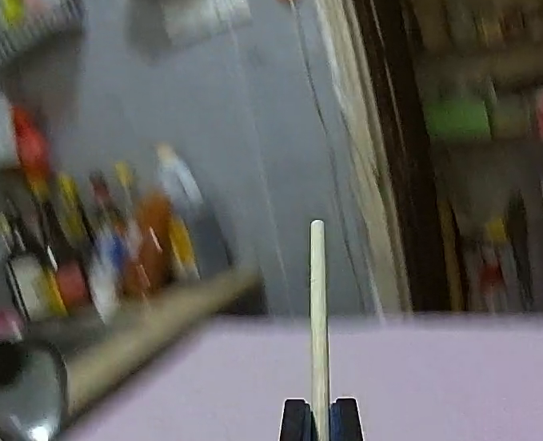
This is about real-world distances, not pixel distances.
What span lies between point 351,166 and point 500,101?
1.320 m

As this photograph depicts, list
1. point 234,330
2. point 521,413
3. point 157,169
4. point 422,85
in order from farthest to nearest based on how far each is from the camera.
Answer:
1. point 422,85
2. point 157,169
3. point 234,330
4. point 521,413

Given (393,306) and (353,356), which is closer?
(353,356)

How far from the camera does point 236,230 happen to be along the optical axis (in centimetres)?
91.9

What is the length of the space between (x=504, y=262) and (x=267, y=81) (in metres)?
1.207

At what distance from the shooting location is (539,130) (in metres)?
1.573

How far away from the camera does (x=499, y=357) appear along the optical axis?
36.9 centimetres

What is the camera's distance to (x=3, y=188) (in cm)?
100.5

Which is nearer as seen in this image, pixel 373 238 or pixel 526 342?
pixel 526 342

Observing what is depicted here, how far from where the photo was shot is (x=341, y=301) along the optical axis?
0.869 m

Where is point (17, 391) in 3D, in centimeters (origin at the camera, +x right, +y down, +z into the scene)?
(-10.2, 6.3, 16.7)

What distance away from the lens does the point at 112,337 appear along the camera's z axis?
684 mm

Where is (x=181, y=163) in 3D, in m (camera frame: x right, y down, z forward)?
(-0.160, -0.103, 0.872)

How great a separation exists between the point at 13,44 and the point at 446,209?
159.8cm

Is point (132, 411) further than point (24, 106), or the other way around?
point (24, 106)

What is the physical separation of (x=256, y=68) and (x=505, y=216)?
4.097ft

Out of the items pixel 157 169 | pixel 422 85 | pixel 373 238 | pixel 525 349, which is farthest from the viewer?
pixel 422 85

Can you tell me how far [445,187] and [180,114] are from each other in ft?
4.560

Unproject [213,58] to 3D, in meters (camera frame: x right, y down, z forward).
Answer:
(-0.110, -0.298, 0.871)

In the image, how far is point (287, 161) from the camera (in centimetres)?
85.6

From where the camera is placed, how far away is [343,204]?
836 millimetres

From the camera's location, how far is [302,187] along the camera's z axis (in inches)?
33.69

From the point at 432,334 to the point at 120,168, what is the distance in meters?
0.761
